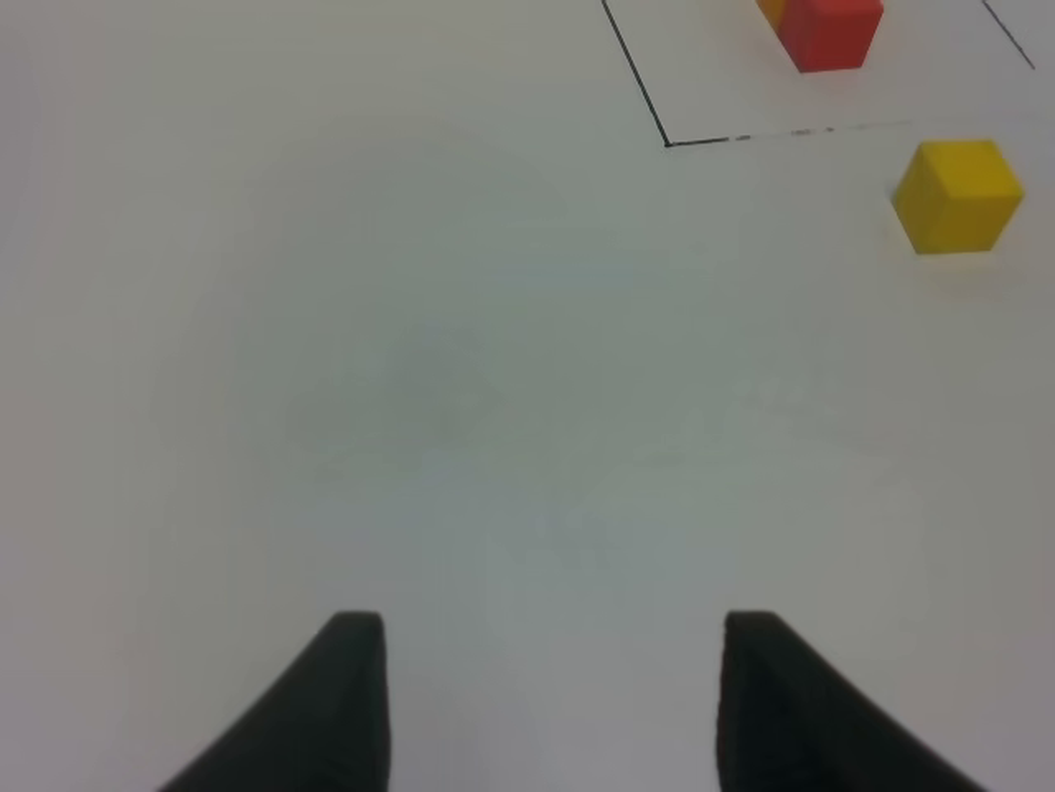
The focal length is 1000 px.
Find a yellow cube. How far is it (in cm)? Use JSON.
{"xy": [958, 197], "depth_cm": 47.4}
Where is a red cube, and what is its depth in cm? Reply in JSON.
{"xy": [826, 33], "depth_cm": 57.8}
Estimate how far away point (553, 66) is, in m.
0.579
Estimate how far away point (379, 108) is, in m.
0.544
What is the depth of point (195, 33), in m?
0.573
